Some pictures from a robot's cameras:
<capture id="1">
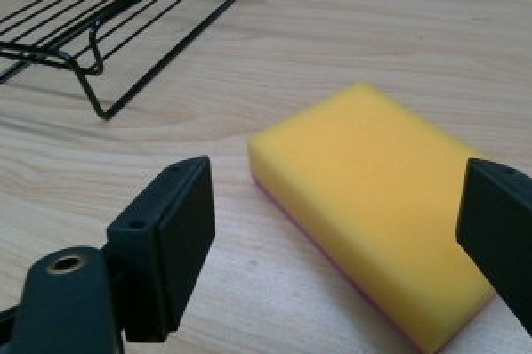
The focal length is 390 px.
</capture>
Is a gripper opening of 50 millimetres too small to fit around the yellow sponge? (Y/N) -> Y.
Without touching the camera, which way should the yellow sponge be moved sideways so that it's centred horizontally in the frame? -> Left.
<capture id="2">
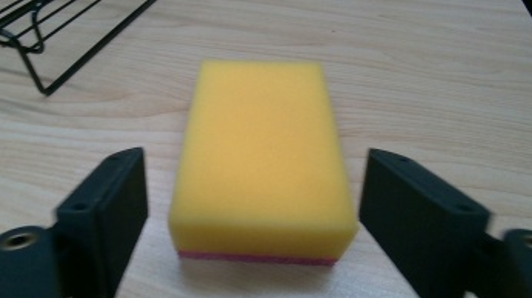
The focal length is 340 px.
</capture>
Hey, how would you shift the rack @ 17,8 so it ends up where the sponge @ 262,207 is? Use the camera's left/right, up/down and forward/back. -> Right by 200 millimetres / down by 152 millimetres / back by 168 millimetres.
